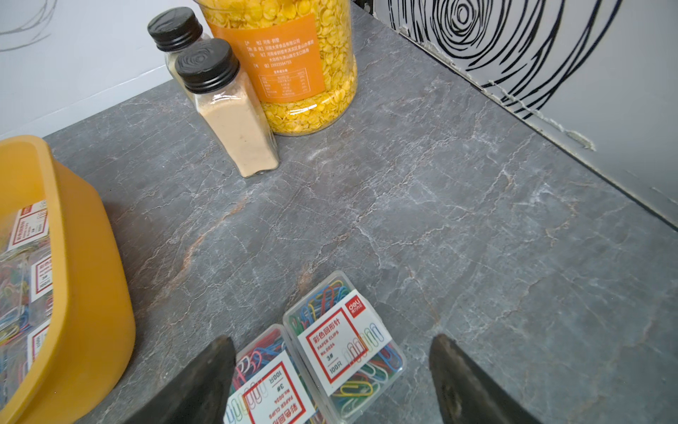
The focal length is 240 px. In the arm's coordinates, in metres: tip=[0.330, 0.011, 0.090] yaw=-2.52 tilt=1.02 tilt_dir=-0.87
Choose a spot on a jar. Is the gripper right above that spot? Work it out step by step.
Jar: pixel (288, 39)
Going straight down, the gripper lands at: (346, 353)
Error right in the image ≈ -0.033 m
Error up in the image ≈ 0.195 m
Image right, in the arm's axes = (cos(yaw), sin(yaw)) = (cos(-2.52), sin(-2.52)) = (-0.813, -0.582)
Image up, in the arm's axes = (-sin(yaw), cos(yaw)) = (0.582, -0.813)
Move = error right * image right + error up * image up = -0.033 * (-0.813, -0.582) + 0.195 * (0.582, -0.813) = (0.140, -0.139) m
Goal = tip + move = (0.330, 0.011) + (0.140, -0.139) = (0.470, -0.128) m
Distance to move = sqrt(0.140^2 + (-0.139)^2) = 0.197 m
Lined up (within 0.02 m)? 0.197 >= 0.02, so no
